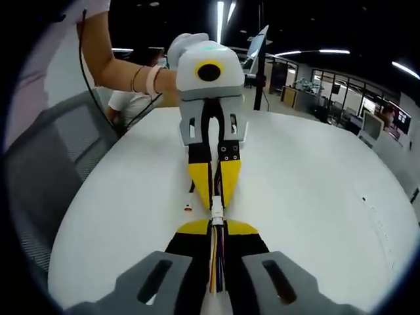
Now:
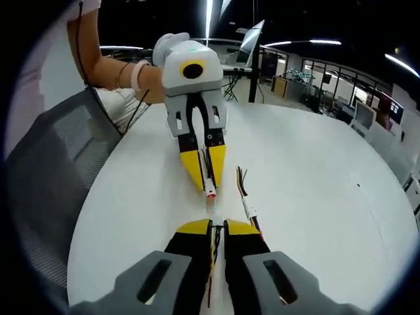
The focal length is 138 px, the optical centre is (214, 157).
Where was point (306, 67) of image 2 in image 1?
[316, 77]
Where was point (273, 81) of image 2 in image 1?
[283, 91]
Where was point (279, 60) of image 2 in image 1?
[289, 70]
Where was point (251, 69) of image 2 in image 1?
[254, 76]
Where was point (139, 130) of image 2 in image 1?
[139, 133]
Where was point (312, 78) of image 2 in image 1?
[321, 88]
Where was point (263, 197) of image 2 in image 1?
[251, 210]
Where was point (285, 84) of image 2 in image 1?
[295, 95]
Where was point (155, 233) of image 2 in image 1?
[132, 235]
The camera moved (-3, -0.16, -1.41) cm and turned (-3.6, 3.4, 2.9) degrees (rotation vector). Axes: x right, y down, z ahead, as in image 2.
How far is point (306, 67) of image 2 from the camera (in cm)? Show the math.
In image 1: (316, 77)
Lens distortion: too large to triangulate
Depth ≈ 392.0 cm
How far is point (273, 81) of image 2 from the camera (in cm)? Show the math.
In image 1: (283, 91)
Lens distortion: too large to triangulate
Depth ≈ 410.0 cm
